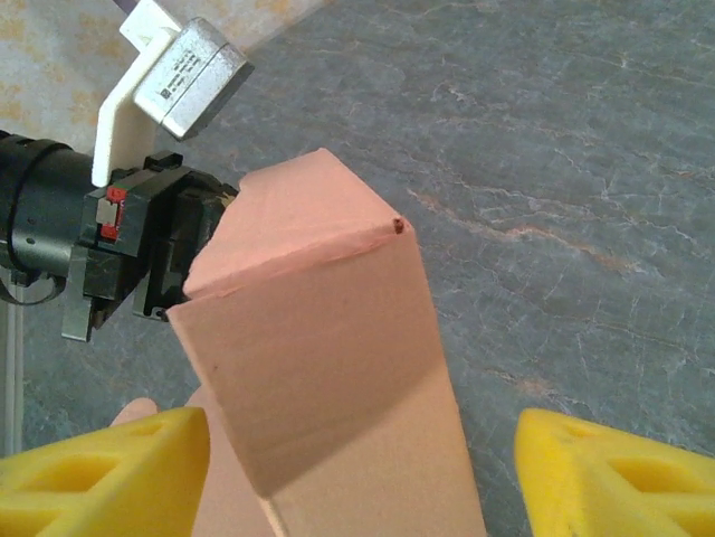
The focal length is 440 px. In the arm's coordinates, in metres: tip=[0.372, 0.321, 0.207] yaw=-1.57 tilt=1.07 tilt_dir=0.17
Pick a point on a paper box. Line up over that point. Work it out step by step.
Paper box: at (325, 358)
Spot straight below the gripper: (363, 429)
Offset right in the picture ≈ 0.002 m
Offset up in the picture ≈ 0.005 m
Picture right, in the arm's axes = (cos(yaw), sin(yaw)) = (cos(-1.57), sin(-1.57)) = (0.001, -1.000)
Picture up, in the arm's axes = (-sin(yaw), cos(yaw)) = (1.000, 0.001)
Move = offset right · picture right + offset up · picture up = 0.002 · (0.001, -1.000) + 0.005 · (1.000, 0.001) = (0.005, -0.002) m
New position = tip + move = (0.372, 0.321) + (0.005, -0.002) = (0.377, 0.319) m
Length of the move = √(0.005² + (-0.002)²) = 0.005 m
Lined up before the move (within 0.02 m)? 0.005 < 0.02, so yes
